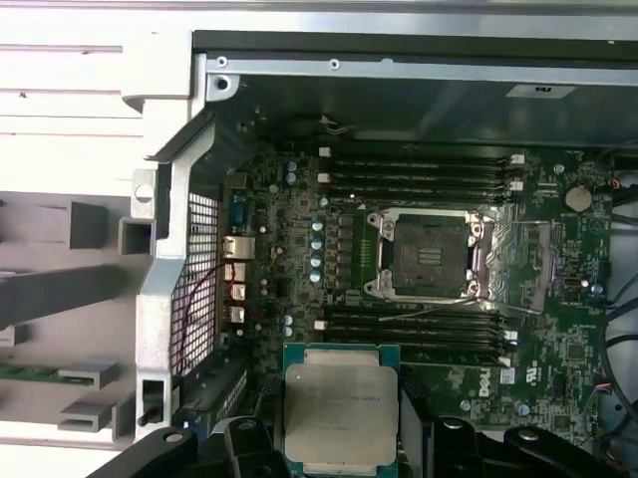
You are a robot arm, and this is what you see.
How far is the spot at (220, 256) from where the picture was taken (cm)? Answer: 29.8
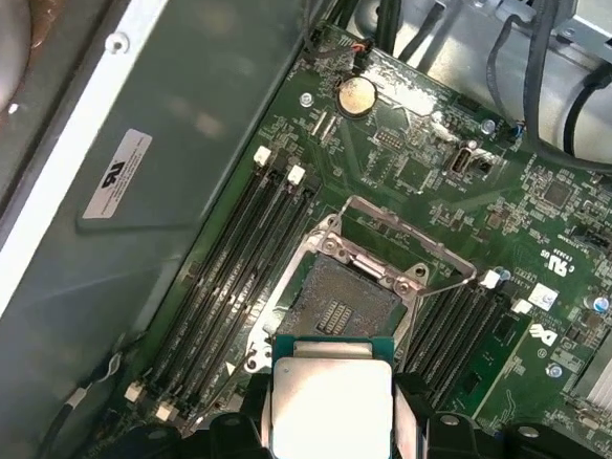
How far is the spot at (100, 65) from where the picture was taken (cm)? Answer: 8.7
